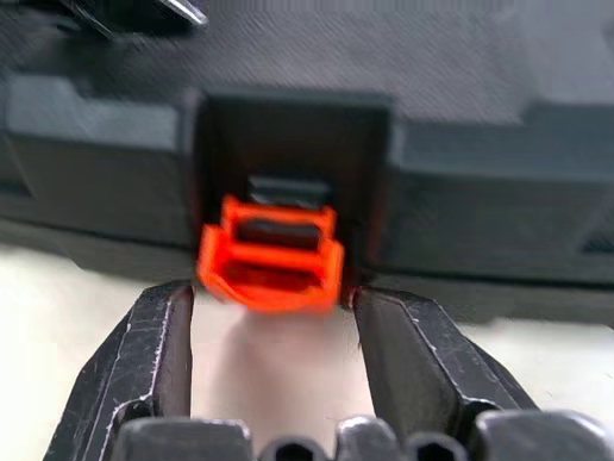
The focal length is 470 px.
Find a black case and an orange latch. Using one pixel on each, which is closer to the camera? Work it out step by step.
Black case: pixel (459, 124), depth ≈ 7.9 cm
Orange latch: pixel (275, 276), depth ≈ 10.1 cm
Comparison: 7.9 < 10.1
Answer: black case
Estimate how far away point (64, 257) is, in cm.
14.1
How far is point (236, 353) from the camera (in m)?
0.121
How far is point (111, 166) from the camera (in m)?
0.090
